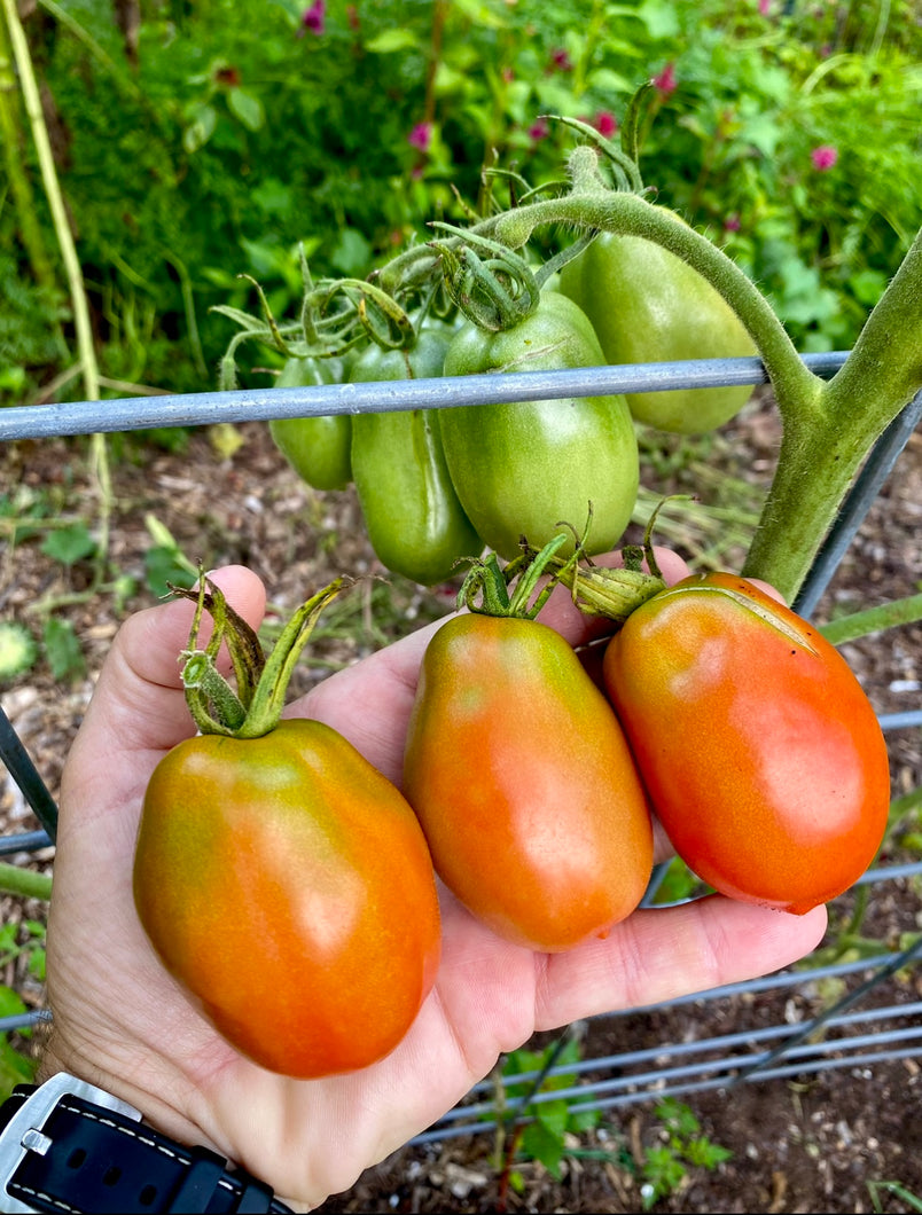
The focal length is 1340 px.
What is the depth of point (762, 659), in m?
0.294
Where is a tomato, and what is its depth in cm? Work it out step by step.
Position in the image: (289, 894)
Edge pixels: (212, 734), (369, 1061)
Apparent size = sqrt((369 - 212)^2 + (1061 - 734)^2) = 363 px
True size ≈ 7.6 cm
Depth = focal length * true size / apparent size = 1340 * 7.6 / 363 = 28.1 cm
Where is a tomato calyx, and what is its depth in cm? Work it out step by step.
Position in the image: (244, 664)
Edge pixels: (202, 733), (340, 578)
Apparent size = sqrt((340 - 202)^2 + (733 - 578)^2) = 208 px
True size ≈ 4.5 cm
Depth = focal length * true size / apparent size = 1340 * 4.5 / 208 = 29.0 cm
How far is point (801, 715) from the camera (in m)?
0.290
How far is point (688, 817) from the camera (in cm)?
29.8
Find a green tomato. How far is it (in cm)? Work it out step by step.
Position in the image: (539, 438)
Edge pixels: (520, 323), (570, 547)
Apparent size = sqrt((570 - 520)^2 + (547 - 323)^2) = 230 px
True size ≈ 5.1 cm
Depth = focal length * true size / apparent size = 1340 * 5.1 / 230 = 29.7 cm
